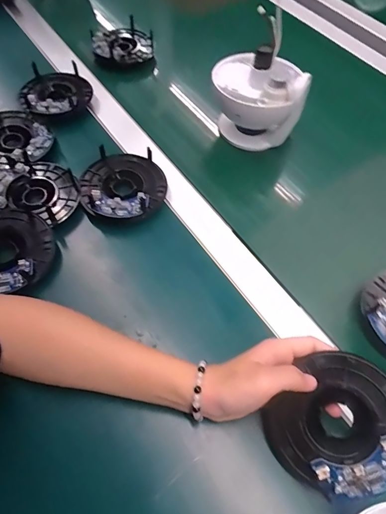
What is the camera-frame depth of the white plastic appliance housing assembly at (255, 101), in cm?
48.6
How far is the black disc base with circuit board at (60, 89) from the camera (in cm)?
52.6
